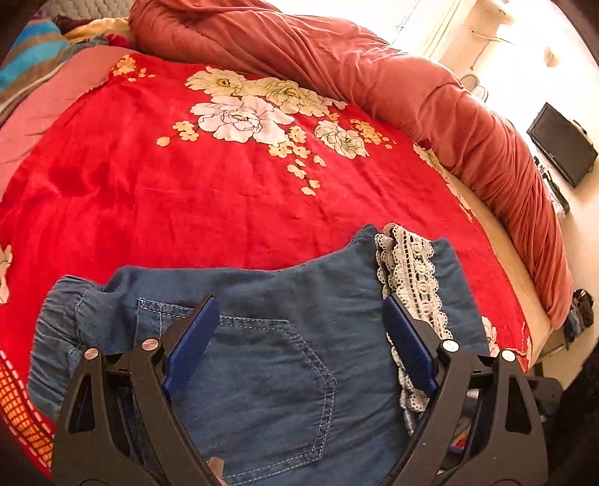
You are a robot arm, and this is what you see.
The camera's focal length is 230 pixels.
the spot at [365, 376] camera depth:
13.8 cm
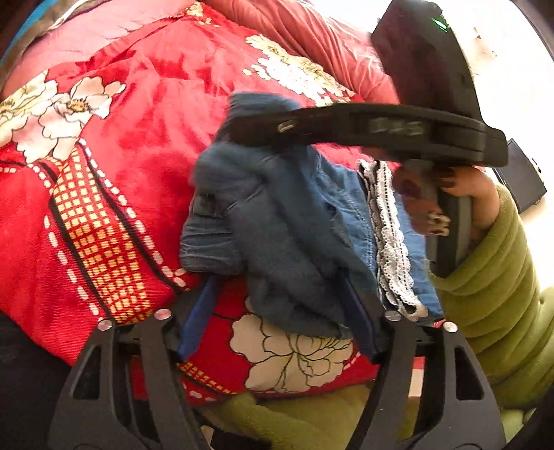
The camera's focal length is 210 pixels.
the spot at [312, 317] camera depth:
11.0 cm
